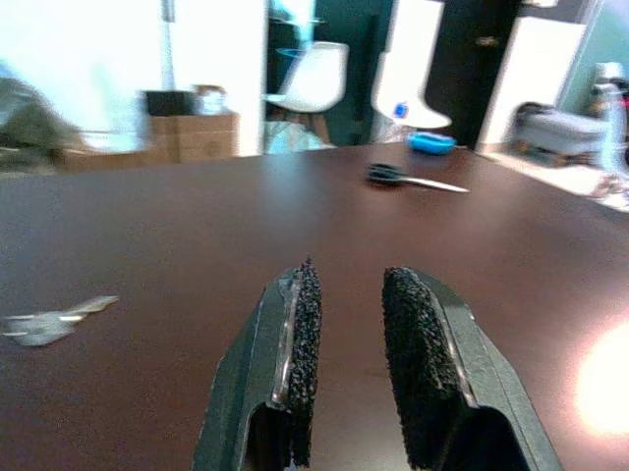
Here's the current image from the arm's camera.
Input: How far from the camera would you say the spot at (503, 413) is?
Output: I'd estimate 6 centimeters.
Input: Who is nearer to the camera, the spot at (80, 336) or the spot at (527, 413)?
Output: It's the spot at (527, 413).
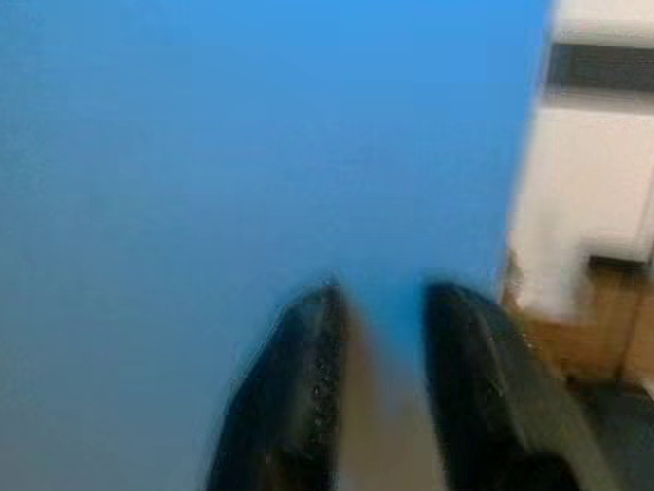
Input: How far from the camera would you say the spot at (294, 463) is?
Output: I'd estimate 7 centimeters.
